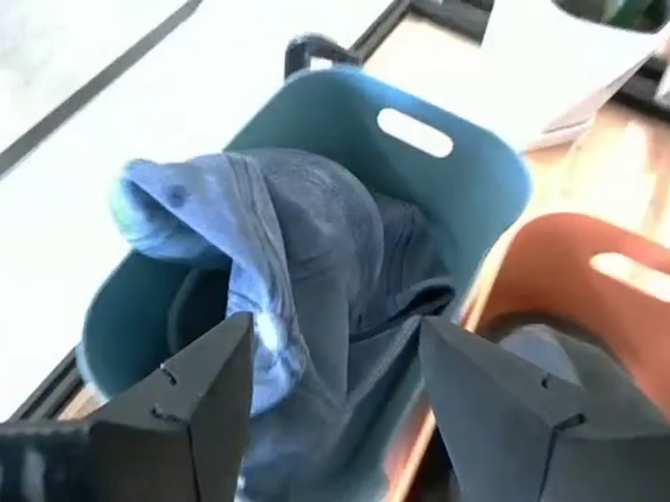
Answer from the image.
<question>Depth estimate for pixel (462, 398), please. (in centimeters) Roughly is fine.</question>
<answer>9</answer>
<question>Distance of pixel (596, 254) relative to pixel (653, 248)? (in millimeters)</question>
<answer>32</answer>
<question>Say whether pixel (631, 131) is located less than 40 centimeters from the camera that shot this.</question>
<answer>No.</answer>
